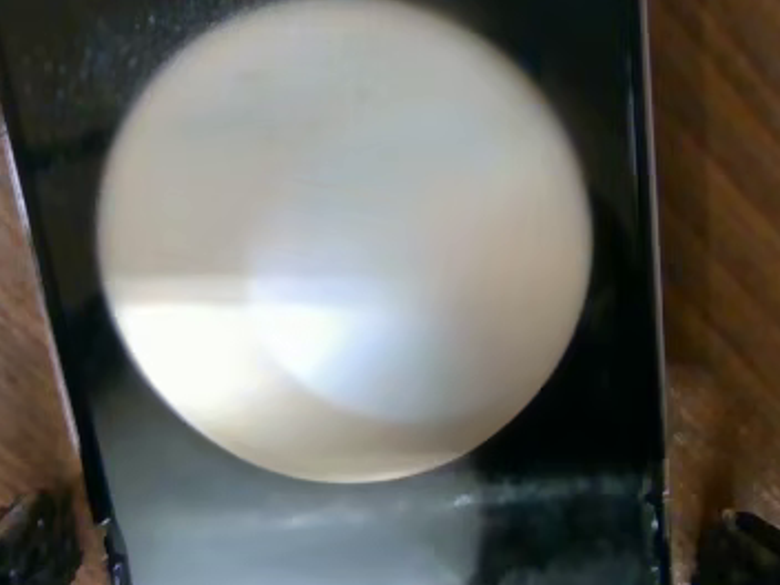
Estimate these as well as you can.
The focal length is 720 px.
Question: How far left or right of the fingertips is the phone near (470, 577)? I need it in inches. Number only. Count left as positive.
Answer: -0.4

